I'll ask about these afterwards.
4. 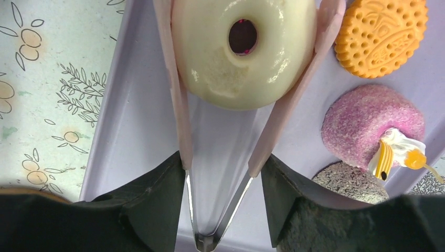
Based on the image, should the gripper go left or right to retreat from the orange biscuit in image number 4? left
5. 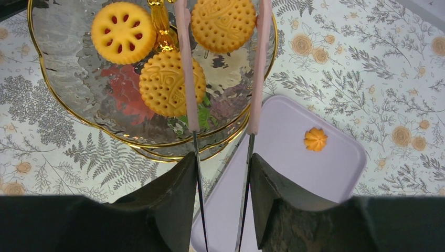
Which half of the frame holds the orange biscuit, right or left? left
